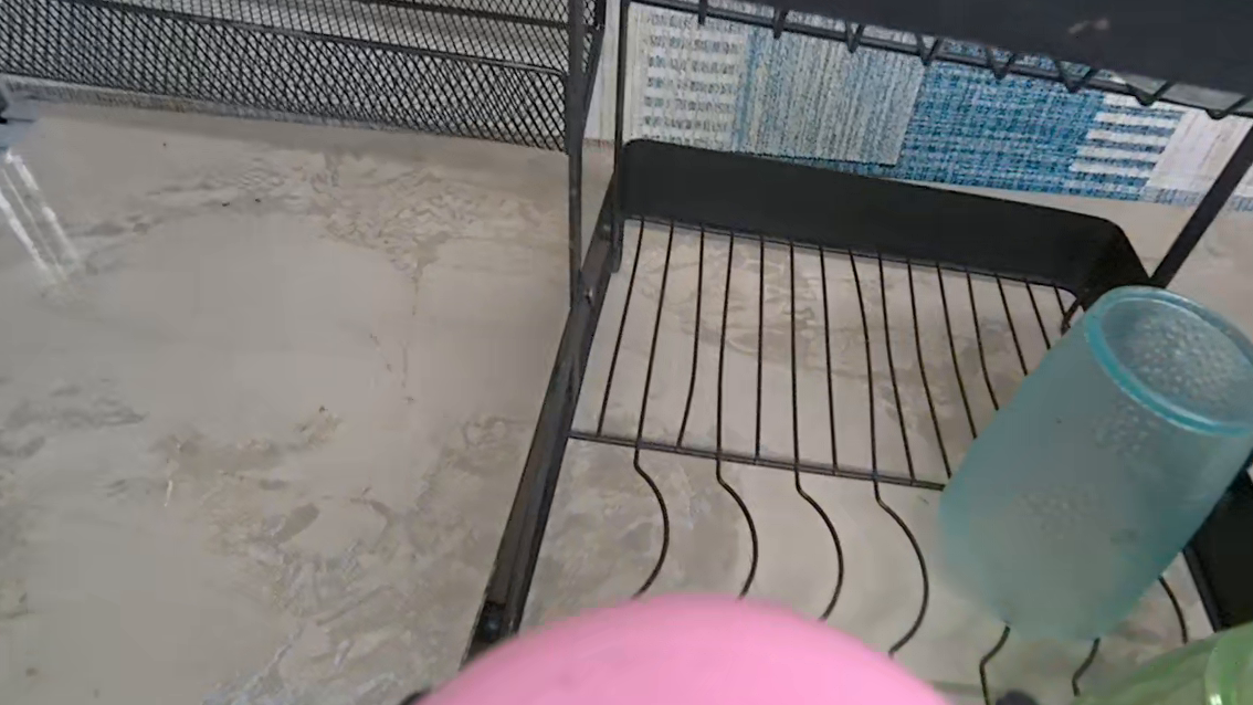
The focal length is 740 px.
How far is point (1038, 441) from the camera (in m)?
0.256
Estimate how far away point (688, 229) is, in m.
0.436
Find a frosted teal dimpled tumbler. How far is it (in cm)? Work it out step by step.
Location: (1092, 479)
Opposite edges: (987, 605), (1222, 319)
Size in the image = √((1222 − 987)² + (605 − 319)²) = 370 px
True size ≈ 12.9 cm
Depth = focal length × true size / size in the image = 740 × 12.9 / 370 = 25.8 cm
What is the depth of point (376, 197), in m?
0.451
